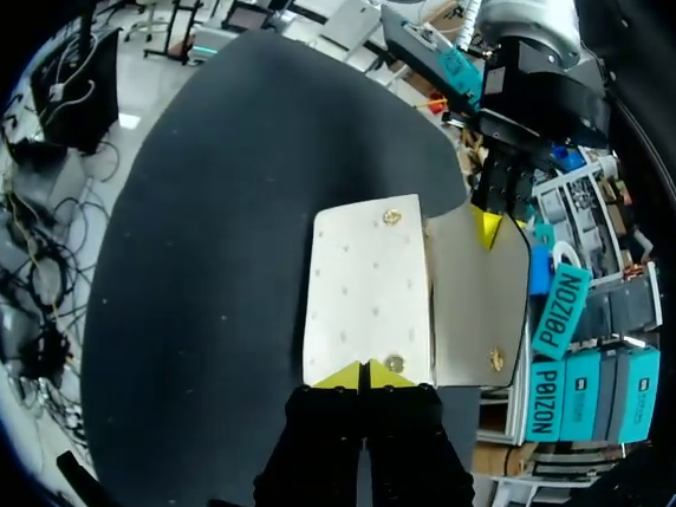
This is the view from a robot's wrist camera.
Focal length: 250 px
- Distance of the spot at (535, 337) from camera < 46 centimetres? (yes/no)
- No
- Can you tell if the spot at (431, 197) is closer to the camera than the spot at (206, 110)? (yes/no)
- No
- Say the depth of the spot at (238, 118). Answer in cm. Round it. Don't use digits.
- Thirty-one centimetres
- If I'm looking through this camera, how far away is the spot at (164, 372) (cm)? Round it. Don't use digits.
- Nineteen centimetres
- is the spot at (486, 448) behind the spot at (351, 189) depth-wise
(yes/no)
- Yes
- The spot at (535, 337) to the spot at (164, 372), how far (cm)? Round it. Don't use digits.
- One hundred six centimetres
